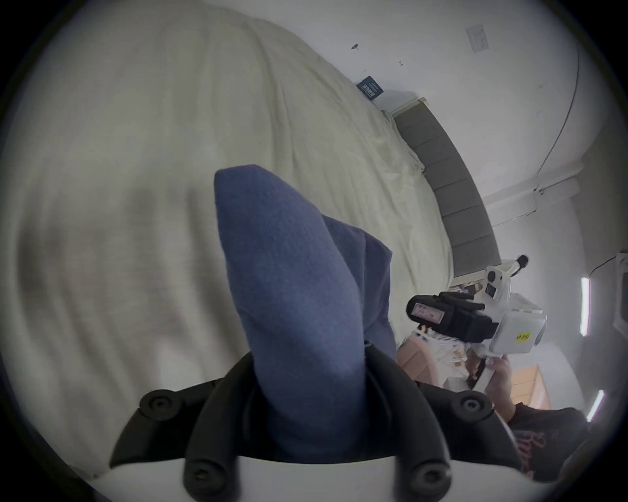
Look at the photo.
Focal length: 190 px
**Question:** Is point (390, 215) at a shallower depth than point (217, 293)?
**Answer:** no

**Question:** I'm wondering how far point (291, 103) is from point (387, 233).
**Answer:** Point (387, 233) and point (291, 103) are 28.0 cm apart.

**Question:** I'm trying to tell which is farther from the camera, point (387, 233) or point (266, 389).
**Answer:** Comparing point (387, 233) with point (266, 389), the object at greater depth is point (387, 233).

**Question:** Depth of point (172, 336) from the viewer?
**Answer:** The depth of point (172, 336) is 8.2 cm.

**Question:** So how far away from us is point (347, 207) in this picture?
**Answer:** The distance between the lens and point (347, 207) is 25.5 cm.

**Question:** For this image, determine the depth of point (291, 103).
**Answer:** Measured from the camera, point (291, 103) is 22.3 cm away.

